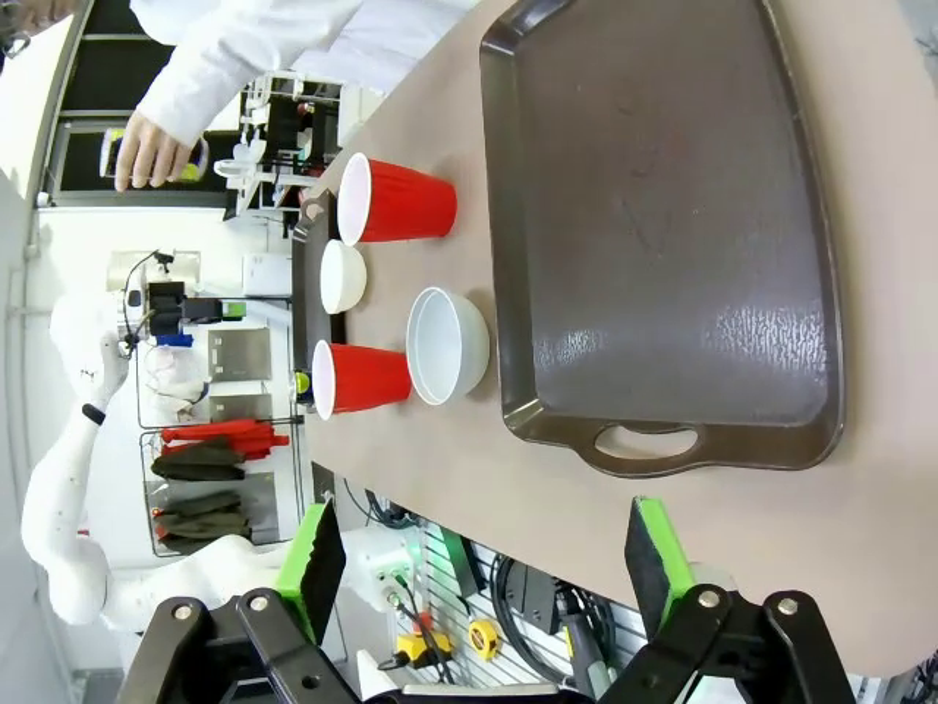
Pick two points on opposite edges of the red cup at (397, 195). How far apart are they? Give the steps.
Actual size ≈ 7.6 cm
Edges: (397, 166), (397, 239)
Size in the image = 239 - 166 = 73 px
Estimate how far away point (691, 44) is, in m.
0.284
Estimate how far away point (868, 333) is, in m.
0.213
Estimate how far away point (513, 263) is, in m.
0.447
